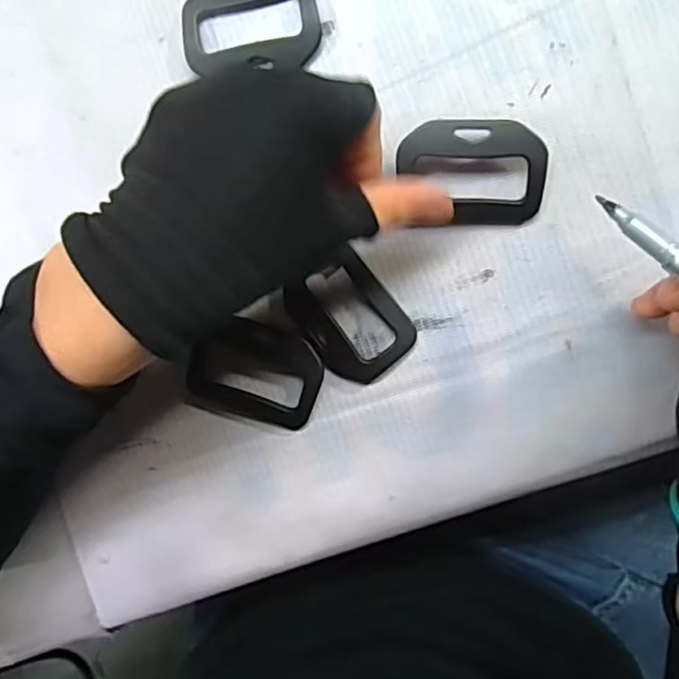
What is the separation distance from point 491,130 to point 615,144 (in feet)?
0.18

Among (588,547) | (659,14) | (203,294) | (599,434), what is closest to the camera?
(203,294)

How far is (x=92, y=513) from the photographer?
1.027 ft

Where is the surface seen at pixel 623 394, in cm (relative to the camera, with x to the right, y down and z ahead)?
(12.1, 2.2, 26.9)

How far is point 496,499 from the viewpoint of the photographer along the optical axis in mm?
289

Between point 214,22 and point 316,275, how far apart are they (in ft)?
0.40

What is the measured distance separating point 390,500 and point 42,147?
22.9 centimetres

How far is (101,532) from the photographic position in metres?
0.32

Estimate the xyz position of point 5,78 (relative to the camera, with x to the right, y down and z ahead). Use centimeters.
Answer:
(-15.7, -12.3, 27.6)

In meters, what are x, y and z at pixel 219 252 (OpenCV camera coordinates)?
(-0.035, -0.026, 0.180)

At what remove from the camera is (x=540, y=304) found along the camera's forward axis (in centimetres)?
26.5

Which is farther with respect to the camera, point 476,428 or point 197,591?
point 197,591

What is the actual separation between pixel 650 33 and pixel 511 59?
5.6 centimetres

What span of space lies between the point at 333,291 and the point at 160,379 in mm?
90

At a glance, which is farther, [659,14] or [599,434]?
[599,434]

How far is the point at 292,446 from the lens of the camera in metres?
0.29

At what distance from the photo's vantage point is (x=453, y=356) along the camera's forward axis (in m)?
0.28

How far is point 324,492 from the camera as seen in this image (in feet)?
0.97

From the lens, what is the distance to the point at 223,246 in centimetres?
18.0

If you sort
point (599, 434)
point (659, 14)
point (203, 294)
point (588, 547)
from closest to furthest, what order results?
point (203, 294), point (659, 14), point (599, 434), point (588, 547)

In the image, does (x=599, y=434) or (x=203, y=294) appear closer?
(x=203, y=294)

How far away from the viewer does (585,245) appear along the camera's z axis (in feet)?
0.84

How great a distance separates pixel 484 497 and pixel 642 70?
7.66 inches
